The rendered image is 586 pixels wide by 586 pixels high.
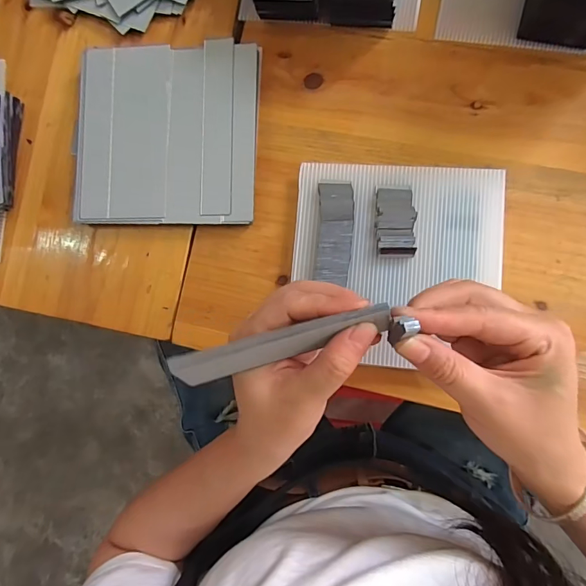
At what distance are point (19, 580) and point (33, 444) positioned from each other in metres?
0.422

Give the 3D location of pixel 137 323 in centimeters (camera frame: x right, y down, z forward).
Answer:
(-13.7, 2.6, 34.6)

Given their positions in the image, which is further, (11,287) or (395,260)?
(11,287)

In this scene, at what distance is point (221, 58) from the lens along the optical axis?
341 mm

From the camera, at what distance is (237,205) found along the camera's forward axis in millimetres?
335

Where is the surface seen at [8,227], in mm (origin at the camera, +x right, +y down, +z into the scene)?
(-265, -61, 360)

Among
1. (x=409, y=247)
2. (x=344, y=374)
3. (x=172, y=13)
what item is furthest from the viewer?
(x=172, y=13)

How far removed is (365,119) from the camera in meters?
0.346

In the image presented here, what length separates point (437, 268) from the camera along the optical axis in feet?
1.045

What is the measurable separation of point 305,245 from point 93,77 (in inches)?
9.53

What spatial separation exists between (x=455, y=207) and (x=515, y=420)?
176 millimetres

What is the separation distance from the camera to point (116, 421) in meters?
1.162

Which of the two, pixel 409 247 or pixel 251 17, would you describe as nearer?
pixel 409 247

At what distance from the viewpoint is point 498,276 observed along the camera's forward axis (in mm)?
317

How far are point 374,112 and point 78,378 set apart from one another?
1.175 metres

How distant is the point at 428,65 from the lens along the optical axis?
34.5 cm

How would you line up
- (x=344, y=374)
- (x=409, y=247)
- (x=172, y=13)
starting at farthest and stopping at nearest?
(x=172, y=13), (x=409, y=247), (x=344, y=374)

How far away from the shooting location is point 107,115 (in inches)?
13.60

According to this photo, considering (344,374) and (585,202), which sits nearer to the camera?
(344,374)

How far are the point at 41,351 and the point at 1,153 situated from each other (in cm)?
104.9

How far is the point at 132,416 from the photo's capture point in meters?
1.157

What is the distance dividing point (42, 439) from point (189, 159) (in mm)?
1175

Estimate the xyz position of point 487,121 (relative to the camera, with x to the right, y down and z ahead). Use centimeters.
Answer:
(16.1, -14.4, 34.0)
